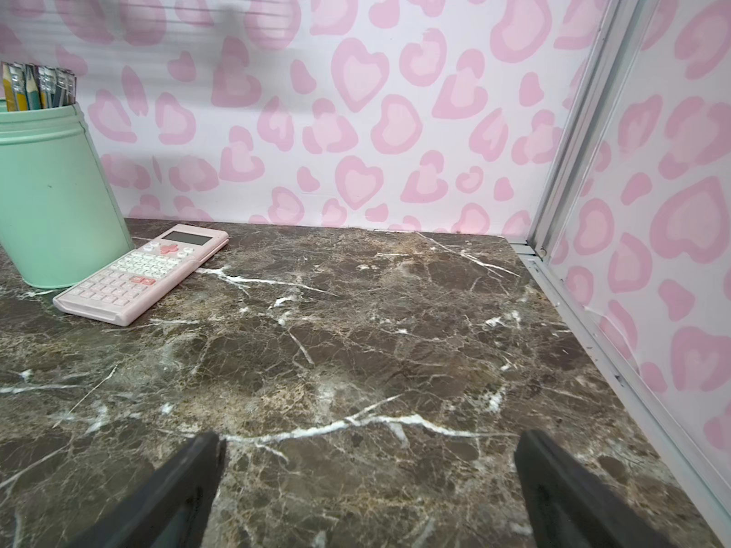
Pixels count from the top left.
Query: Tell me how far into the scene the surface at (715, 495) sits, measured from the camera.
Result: It's about 20.4 cm away.
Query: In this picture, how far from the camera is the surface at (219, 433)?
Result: Approximately 21.0 cm.
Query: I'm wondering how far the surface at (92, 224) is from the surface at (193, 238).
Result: They're about 9.5 cm apart.
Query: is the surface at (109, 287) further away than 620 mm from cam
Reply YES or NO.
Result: NO
